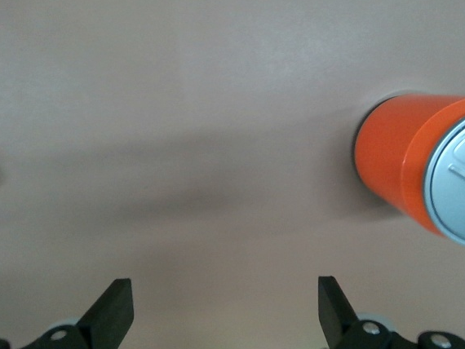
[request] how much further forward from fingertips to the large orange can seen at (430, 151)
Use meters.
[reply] Roughly 0.18 meters
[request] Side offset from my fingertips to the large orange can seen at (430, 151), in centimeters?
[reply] 21 centimeters to the right
